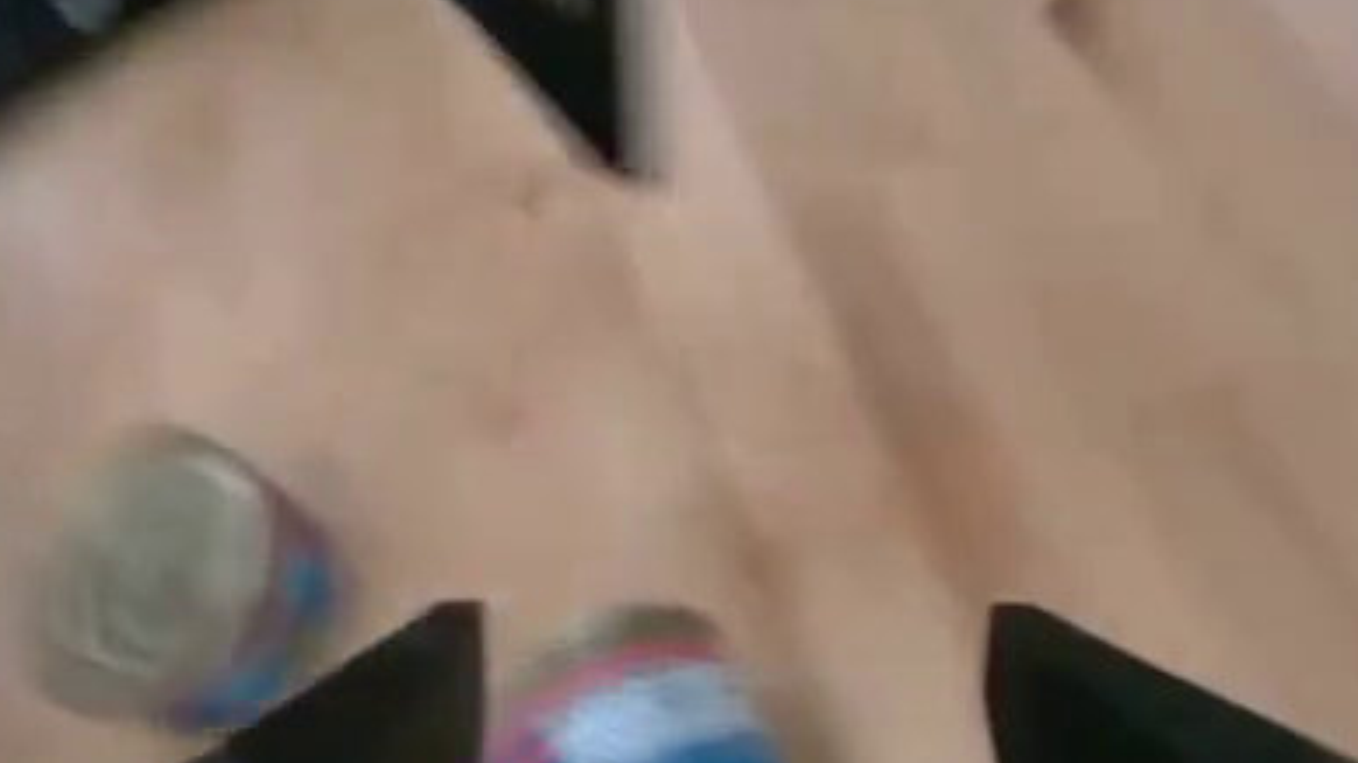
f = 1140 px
What's the plain-lidded tin seen at x=190, y=579's width?
8.2 cm
